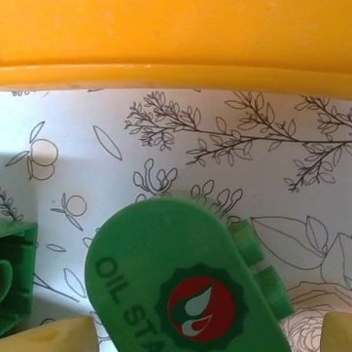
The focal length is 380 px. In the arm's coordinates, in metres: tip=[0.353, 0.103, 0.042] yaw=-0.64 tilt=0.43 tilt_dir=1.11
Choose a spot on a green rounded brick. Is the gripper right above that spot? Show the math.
Green rounded brick: at (183, 304)
Going straight down, the gripper lands at: (209, 332)
Gap right in the picture ≈ -0.005 m
Gap up in the picture ≈ 0.007 m
Picture right, in the arm's axes = (cos(yaw), sin(yaw)) = (cos(-0.64), sin(-0.64)) = (0.802, -0.597)
Picture up, in the arm's axes = (-sin(yaw), cos(yaw)) = (0.597, 0.802)
Move = gap right × picture right + gap up × picture up = -0.005 × (0.802, -0.597) + 0.007 × (0.597, 0.802) = (0.000, 0.009) m
New position = tip + move = (0.353, 0.103) + (0.000, 0.009) = (0.353, 0.112) m
Distance to move = √(0.000² + 0.009²) = 0.009 m
Lined up (within 0.02 m)? 0.009 < 0.02, so yes
